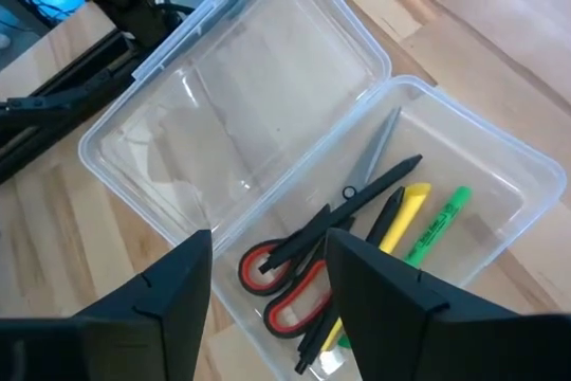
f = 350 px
[request] How far must the end effector move forward until its tips are level with the black pen at <362, 201>? (in centimeters) Tell me briefly.
[reply] Approximately 14.0 cm.
[request] Hey, is the yellow marker at <399, 216> within 7.8 cm of your fingertips right now? Write 1 for yes and 0 for no.
[reply] 0
[request] Estimate the left/right move needed to align the gripper with the black pen at <362, 201>. (in centimeters) Tell me briefly.
[reply] Best guess: 7.8 cm to the right.
[request] lateral offset of the green marker at <436, 221> from the gripper fingers? (in centimeters) Tell me briefly.
[reply] Estimate: 12.2 cm to the right.
[request] Ignoring left-right and up-down, how far ahead of the fingers along the gripper's axis is the green marker at <436, 221>? (in centimeters) Tell me briefly.
[reply] 11.8 cm forward.
